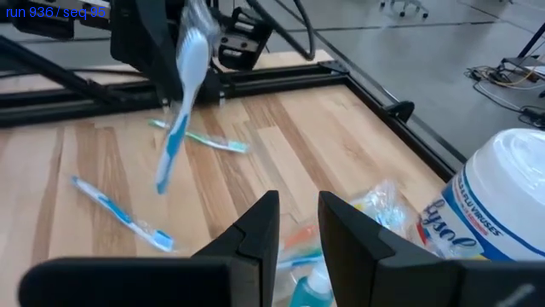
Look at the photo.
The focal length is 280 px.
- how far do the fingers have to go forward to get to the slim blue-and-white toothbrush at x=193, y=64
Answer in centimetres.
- Approx. 8.0 cm.
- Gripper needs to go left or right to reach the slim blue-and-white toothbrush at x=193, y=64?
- Left.
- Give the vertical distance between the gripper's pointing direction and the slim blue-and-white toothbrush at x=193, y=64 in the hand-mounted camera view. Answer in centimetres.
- 4.8 cm up.
